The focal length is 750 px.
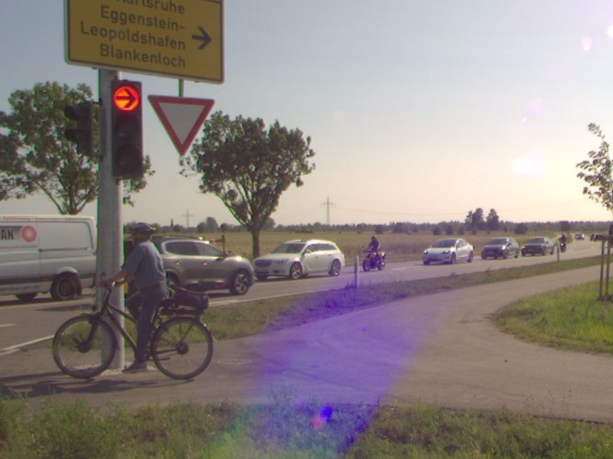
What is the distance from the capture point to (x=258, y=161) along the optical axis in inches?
1971

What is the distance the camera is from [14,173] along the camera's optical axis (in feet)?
129

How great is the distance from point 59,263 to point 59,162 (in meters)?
18.0

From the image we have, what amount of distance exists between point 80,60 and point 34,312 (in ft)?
32.6

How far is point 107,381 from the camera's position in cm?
902

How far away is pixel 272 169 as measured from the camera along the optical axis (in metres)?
50.9

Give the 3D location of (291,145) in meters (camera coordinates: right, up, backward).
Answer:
(-0.87, 5.34, -50.44)

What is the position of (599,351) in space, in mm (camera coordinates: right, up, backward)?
(4706, -1891, -11561)

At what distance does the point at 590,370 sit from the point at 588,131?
12.3 meters

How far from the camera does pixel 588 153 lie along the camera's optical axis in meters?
20.6

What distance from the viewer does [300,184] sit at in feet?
163

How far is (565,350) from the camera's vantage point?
11.9 meters

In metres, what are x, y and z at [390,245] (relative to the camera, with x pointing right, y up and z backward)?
(7.94, -1.43, -69.48)

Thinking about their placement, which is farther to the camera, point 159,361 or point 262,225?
point 262,225

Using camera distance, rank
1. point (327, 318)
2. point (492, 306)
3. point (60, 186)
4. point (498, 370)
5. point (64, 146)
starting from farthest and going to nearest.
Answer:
point (60, 186) > point (64, 146) > point (492, 306) > point (327, 318) > point (498, 370)

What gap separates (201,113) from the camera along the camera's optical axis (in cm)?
1014

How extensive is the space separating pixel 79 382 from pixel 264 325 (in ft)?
20.9

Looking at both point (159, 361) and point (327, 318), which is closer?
point (159, 361)

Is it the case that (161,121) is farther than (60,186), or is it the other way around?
(60,186)

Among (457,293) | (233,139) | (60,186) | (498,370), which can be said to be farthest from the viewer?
(233,139)

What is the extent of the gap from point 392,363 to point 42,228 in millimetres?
13688

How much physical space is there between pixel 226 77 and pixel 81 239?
43.5 feet

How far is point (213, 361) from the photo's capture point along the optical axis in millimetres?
9182
